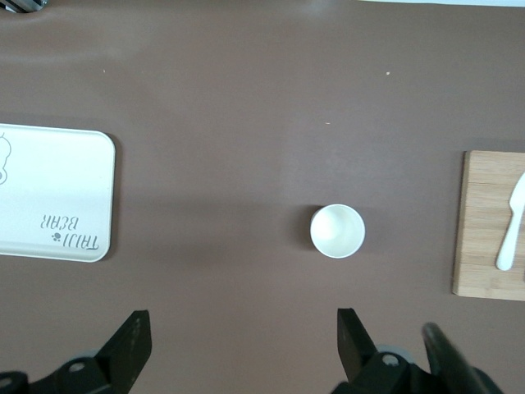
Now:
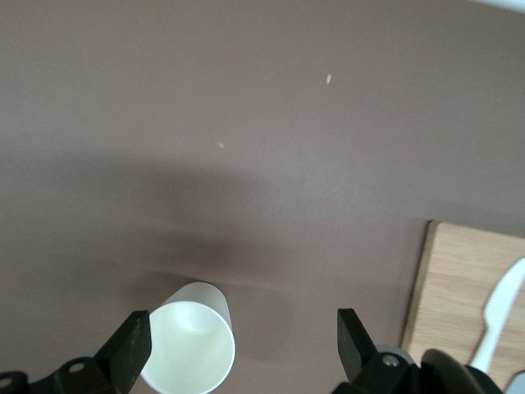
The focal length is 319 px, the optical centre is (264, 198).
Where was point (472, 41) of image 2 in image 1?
[477, 33]
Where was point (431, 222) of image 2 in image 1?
[466, 151]
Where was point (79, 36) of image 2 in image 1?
[238, 73]
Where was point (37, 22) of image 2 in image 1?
[214, 69]
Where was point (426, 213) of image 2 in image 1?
[462, 146]
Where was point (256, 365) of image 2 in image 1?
[366, 255]
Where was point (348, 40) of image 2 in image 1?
[396, 47]
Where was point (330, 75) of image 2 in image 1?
[388, 70]
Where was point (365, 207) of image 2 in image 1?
[421, 148]
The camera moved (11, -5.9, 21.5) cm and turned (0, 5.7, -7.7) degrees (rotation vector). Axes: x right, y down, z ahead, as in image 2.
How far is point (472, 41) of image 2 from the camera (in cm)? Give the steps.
Same point in image 1: (477, 33)
Lens distortion: small
Without the rotation = (477, 33) rotated by (0, -5.7, 7.7) degrees = (452, 69)
Shift in y = 69 - 41 = 28 px
Pixels from centre = 69 - 198 = -129 px
Depth = (focal length × move down - pixels from centre × move ahead) / shift = (319 × (-5.9) - (-129) × 21.5) / 28 = (-1882.1 - (-2773.5)) / 28 = 891.4 / 28 = 31.8 cm
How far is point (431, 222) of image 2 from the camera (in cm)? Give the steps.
Same point in image 1: (466, 151)
Lens distortion: small
Without the rotation = (466, 151) rotated by (0, -5.7, 7.7) degrees = (428, 178)
Shift in y = 178 - 222 = -44 px
Pixels from centre = 178 - 198 = -20 px
Depth = (focal length × move down - pixels from centre × move ahead) / shift = (319 × (-5.9) - (-20) × 21.5) / (-44) = (-1882.1 - (-430)) / (-44) = -1452.1 / (-44) = 33.0 cm
